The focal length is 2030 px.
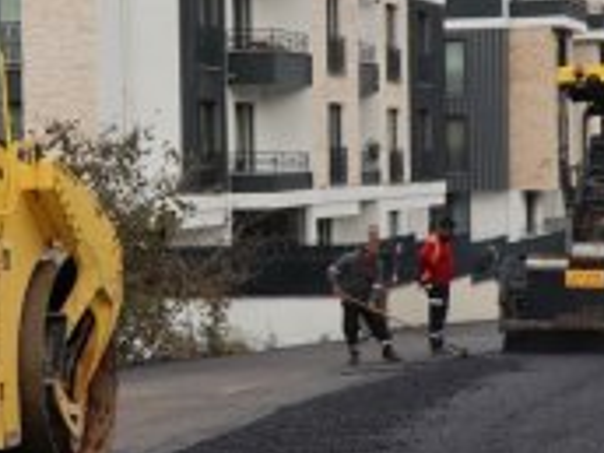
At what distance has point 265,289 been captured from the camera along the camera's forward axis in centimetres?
3649

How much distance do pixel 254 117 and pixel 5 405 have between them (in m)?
35.3

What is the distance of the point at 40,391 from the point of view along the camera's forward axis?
10.1 m

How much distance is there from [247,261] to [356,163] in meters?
14.2

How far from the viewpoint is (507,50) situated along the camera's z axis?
65362 mm

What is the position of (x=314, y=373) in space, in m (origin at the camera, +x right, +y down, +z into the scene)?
(0.12, 1.50, 20.71)

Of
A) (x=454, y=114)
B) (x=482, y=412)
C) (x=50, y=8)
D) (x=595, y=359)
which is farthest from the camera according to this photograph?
(x=454, y=114)

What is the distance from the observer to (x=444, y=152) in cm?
5869

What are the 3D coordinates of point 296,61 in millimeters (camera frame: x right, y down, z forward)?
(-123, -3592, 44238)

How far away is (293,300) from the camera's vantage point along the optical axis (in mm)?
36342

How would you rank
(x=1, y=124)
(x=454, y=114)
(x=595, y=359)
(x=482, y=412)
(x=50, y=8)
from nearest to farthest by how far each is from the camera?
(x=1, y=124) < (x=482, y=412) < (x=595, y=359) < (x=50, y=8) < (x=454, y=114)

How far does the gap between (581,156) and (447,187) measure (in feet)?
114

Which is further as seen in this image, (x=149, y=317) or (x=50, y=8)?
(x=50, y=8)

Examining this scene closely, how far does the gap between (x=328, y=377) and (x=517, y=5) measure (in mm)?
47207

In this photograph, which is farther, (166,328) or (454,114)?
(454,114)

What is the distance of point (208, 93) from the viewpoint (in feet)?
138

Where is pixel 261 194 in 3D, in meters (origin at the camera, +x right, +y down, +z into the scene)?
(-0.87, -0.68, 43.63)

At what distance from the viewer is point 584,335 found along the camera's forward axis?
22.6 m

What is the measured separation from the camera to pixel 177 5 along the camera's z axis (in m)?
39.8

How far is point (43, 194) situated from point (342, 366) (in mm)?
11776

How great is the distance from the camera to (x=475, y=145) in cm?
6290

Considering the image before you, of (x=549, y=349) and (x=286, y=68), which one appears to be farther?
(x=286, y=68)

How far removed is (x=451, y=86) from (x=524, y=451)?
162 feet
